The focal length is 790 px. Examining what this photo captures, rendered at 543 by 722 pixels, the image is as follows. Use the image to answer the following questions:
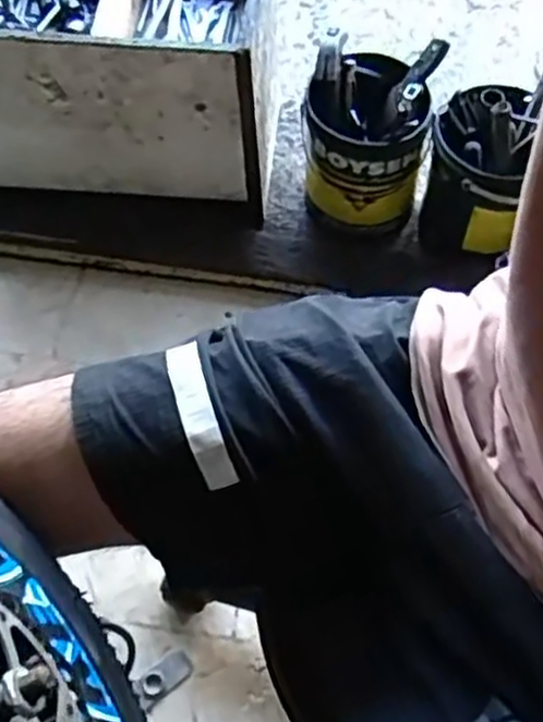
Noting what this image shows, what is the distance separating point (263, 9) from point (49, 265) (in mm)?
451

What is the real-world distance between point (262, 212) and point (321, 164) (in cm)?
13.6

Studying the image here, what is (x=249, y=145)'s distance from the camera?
1035mm

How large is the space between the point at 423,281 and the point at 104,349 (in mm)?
440

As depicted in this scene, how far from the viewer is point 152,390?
47.6cm

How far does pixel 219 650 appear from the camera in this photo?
2.919 ft

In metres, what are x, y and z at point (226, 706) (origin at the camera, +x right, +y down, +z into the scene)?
(-0.045, 0.357, 0.859)

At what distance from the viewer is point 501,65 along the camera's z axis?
1.492 m

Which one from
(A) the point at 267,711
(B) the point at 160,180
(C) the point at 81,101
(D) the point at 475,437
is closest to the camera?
(D) the point at 475,437

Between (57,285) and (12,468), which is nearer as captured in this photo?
(12,468)

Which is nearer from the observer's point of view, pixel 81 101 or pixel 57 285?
pixel 81 101

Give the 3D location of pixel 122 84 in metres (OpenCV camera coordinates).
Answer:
(-0.179, -0.334, 0.955)

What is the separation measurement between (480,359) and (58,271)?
2.624ft

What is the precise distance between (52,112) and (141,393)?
658 mm

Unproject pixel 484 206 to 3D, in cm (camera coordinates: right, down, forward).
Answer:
(27.0, -19.7, 97.7)

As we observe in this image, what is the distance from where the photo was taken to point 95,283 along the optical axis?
111.7 cm

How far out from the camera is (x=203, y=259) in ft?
3.643

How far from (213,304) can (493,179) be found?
1.352 ft

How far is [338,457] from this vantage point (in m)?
0.474

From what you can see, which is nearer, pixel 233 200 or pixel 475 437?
pixel 475 437

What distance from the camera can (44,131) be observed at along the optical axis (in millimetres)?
1023

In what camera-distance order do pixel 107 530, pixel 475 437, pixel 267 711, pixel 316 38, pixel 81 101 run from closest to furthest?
pixel 475 437 < pixel 107 530 < pixel 267 711 < pixel 81 101 < pixel 316 38

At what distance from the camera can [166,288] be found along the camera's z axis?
1.108 meters
